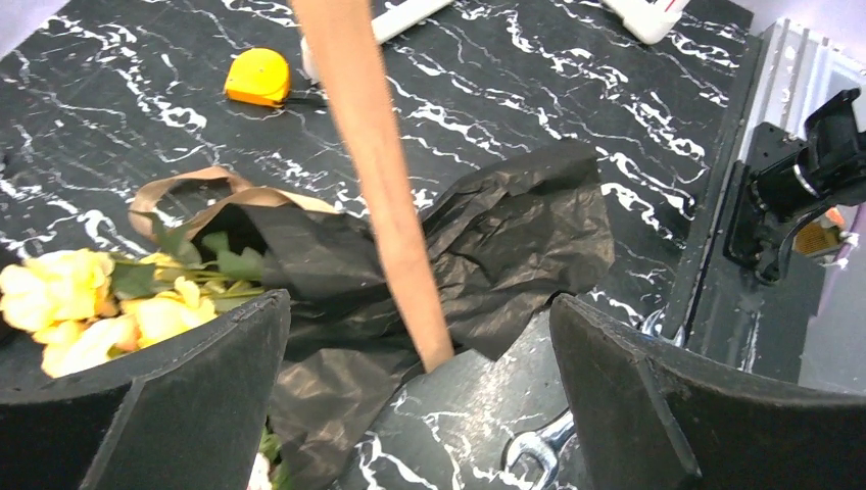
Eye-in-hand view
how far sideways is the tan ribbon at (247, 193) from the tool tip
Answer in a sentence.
In the left-right direction, the tan ribbon at (247, 193) is displaced from the claw by 14.9 cm left.
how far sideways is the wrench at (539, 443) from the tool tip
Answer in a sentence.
In the left-right direction, the wrench at (539, 443) is displaced from the claw by 10.3 cm right.
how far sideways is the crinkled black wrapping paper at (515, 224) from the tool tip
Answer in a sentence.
In the left-right direction, the crinkled black wrapping paper at (515, 224) is displaced from the claw by 8.2 cm right.
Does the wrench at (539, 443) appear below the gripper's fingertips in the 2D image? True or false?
True.
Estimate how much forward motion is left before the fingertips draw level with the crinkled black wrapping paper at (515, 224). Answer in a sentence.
Only counting the approach direction, the crinkled black wrapping paper at (515, 224) is forward of the fingertip plane by 18.5 cm.
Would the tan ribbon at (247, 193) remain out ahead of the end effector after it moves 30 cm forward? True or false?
false
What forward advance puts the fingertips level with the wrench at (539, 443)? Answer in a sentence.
Moving straight along its axis, the tool tip reaches the level of the wrench at (539, 443) after 3.3 cm.
